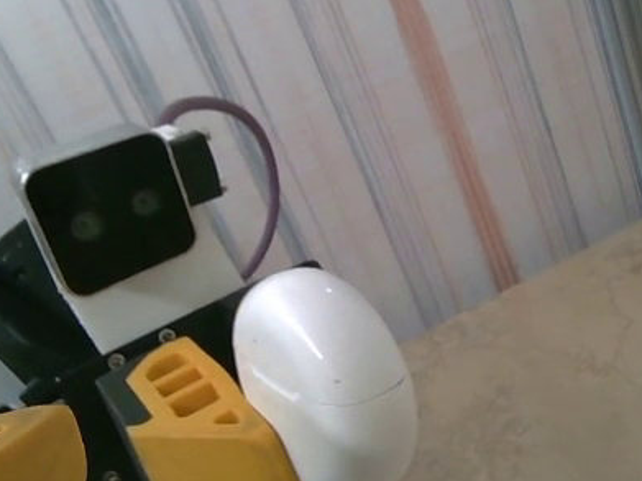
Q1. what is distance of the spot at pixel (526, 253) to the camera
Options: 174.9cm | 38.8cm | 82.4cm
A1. 82.4cm

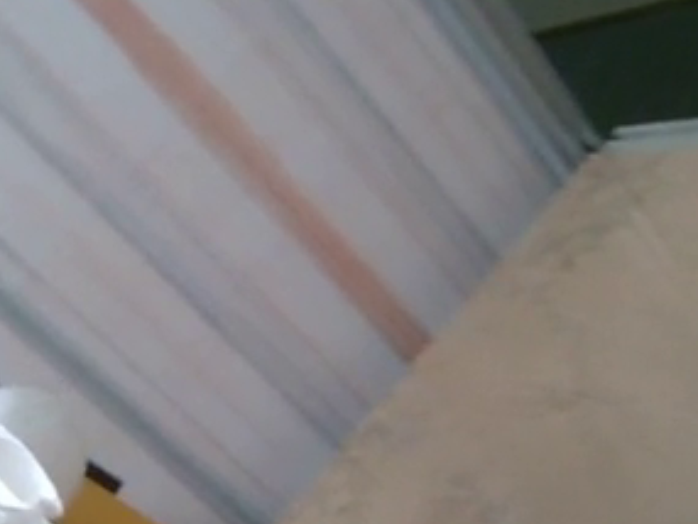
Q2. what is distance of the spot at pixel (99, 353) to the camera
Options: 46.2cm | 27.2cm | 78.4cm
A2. 78.4cm

